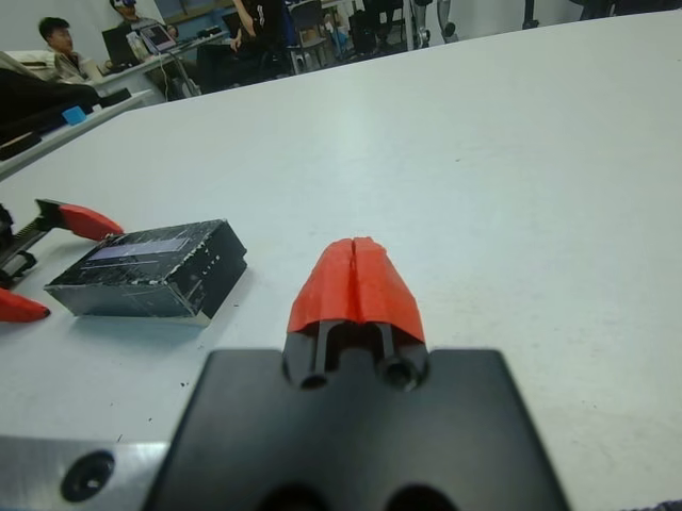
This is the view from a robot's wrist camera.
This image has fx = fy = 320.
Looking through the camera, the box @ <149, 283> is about 0.153 m away.
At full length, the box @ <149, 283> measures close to 0.121 m.
